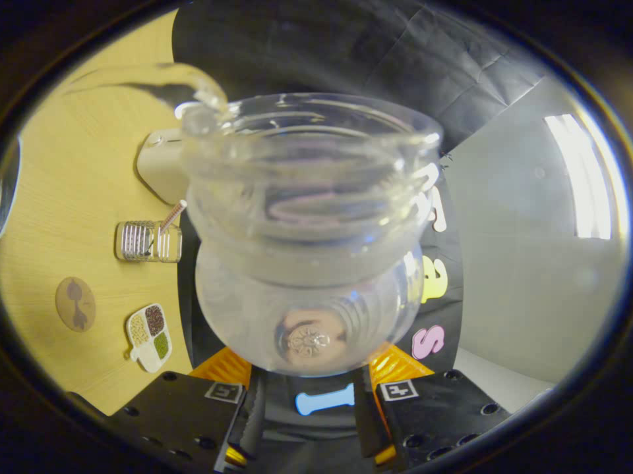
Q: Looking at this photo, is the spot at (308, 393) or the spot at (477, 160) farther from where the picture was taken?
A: spot at (477, 160)
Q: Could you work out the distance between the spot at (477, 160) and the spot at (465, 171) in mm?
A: 175
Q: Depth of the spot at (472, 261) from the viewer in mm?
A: 1450
